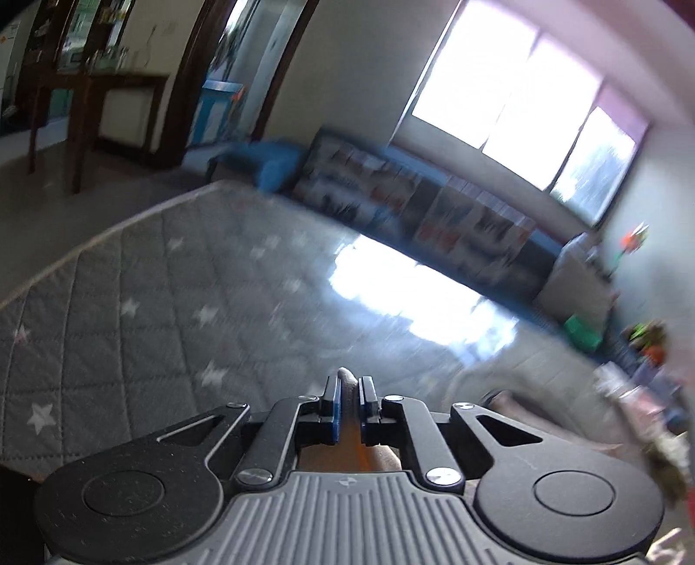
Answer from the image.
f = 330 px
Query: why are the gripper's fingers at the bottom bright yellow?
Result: they aren't yellow, the gripper is black and dark grey.
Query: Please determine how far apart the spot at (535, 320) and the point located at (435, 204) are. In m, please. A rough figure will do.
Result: Around 0.9 metres, point to point.
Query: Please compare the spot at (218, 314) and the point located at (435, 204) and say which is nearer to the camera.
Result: The spot at (218, 314), by the look of it.
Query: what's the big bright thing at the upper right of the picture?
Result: a window
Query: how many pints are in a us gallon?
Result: 8 pints
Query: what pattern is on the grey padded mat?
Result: it has pale stars scattered over quilted stitching lines.
